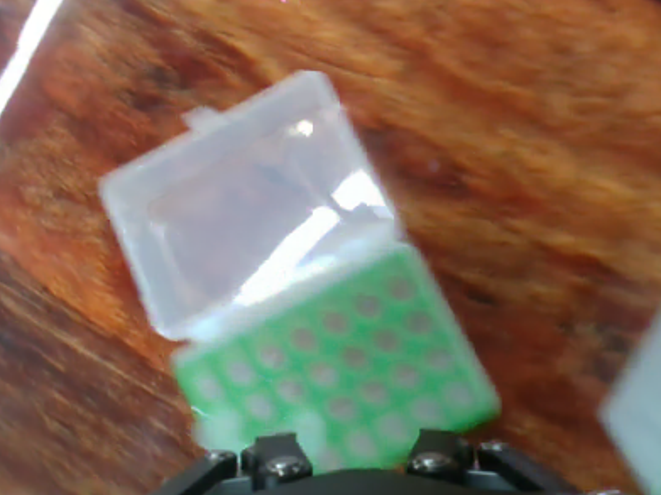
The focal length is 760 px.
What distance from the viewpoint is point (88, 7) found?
48.0 centimetres

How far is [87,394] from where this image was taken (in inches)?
19.85

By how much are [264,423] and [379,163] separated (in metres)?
0.189

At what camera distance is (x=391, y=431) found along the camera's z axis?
34.7 cm

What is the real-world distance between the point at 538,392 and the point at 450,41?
0.734 feet

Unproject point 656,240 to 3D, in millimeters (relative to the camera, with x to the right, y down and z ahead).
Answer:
(198, -4, 456)

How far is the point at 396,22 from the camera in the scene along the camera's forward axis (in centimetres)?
46.1

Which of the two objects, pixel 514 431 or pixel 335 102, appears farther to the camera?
pixel 514 431

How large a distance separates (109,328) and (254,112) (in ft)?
0.640

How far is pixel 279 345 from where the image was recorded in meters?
0.349

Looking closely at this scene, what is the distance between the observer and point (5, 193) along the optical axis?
49.8 centimetres

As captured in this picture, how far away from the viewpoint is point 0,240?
0.501 metres

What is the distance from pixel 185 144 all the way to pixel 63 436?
0.761ft

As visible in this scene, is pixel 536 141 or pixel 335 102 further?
pixel 536 141

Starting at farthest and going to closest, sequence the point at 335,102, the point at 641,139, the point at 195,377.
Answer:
the point at 641,139 > the point at 335,102 > the point at 195,377

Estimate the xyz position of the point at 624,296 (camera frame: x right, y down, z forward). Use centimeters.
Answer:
(18.0, 3.0, 46.1)

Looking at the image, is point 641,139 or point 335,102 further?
point 641,139

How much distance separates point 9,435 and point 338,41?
1.083 ft

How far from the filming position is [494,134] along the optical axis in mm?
461

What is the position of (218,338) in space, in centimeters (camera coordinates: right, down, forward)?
(-5.1, 4.2, 35.2)

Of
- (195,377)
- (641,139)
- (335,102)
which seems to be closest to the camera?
(195,377)

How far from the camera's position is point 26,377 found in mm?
508

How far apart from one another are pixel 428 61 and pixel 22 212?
0.895 ft
